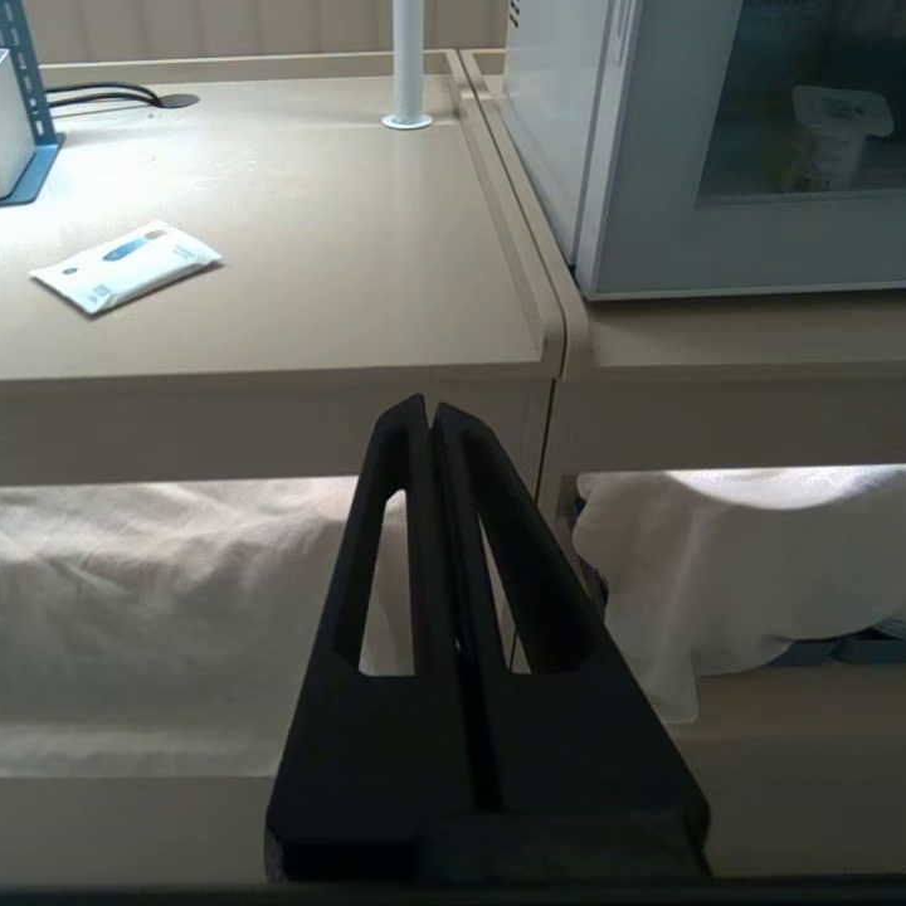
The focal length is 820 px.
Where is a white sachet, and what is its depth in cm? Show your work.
Pixel: (154, 256)
Endpoints: (60, 294), (196, 239)
Apparent span = √((196 − 60)² + (294 − 239)²) = 147 px
Actual span ≈ 12.1 cm
Depth = focal length × actual span ÷ apparent span = 820 × 12.1 ÷ 147 = 67.5 cm
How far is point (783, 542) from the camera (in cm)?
81.7
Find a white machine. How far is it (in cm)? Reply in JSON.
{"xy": [780, 146], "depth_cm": 55.4}
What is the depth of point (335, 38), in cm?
106.7
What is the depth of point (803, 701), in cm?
90.3
